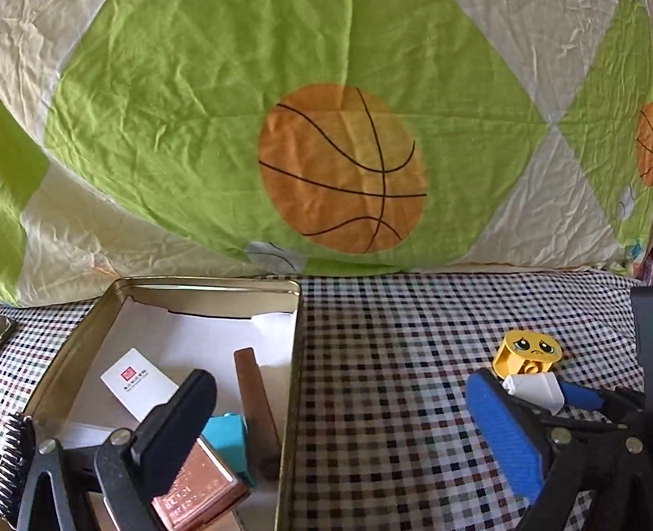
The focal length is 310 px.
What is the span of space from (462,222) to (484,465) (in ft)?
0.775

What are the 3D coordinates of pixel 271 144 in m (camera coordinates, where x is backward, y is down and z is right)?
(-0.233, -0.100, -0.045)

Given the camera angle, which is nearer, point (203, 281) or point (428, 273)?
point (203, 281)

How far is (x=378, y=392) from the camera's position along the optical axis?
0.718 feet

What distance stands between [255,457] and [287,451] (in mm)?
32

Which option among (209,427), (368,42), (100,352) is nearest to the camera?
(209,427)

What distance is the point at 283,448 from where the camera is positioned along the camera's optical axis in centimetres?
12.7

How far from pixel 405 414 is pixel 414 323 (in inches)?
4.09

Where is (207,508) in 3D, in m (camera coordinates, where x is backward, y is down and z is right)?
(-0.095, 0.106, -0.055)

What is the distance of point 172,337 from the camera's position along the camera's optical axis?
0.252 metres

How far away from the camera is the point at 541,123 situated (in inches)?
9.70

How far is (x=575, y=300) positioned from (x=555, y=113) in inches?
9.77

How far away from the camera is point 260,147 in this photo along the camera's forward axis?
23.3 centimetres

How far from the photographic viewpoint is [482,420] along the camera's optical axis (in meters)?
0.087

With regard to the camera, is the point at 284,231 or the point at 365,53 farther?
the point at 284,231

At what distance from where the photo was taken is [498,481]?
14.3cm

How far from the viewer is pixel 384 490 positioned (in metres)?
0.149

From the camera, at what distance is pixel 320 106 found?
0.223 metres

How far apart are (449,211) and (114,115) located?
0.332 metres

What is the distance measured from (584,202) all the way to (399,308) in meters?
0.319

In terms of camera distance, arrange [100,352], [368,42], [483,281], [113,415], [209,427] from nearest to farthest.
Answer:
[209,427], [113,415], [368,42], [100,352], [483,281]

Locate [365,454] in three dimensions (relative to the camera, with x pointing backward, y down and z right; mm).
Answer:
(-173, 126, 25)

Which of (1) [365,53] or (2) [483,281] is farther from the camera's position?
(2) [483,281]
